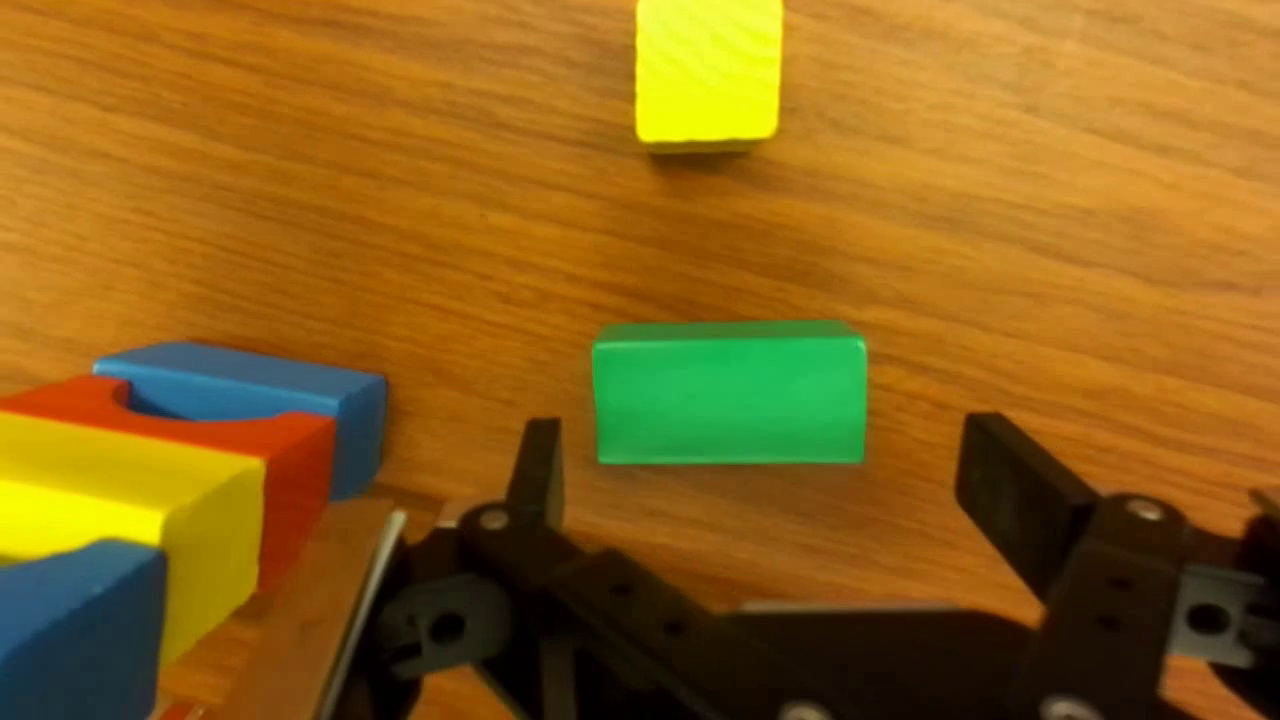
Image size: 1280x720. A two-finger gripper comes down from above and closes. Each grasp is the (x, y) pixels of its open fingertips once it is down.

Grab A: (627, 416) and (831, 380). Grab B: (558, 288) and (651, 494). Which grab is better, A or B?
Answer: B

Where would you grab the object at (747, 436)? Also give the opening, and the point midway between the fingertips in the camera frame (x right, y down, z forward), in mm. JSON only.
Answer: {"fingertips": [[724, 277], [726, 473]], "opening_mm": 52, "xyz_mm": [22, 4, 188]}

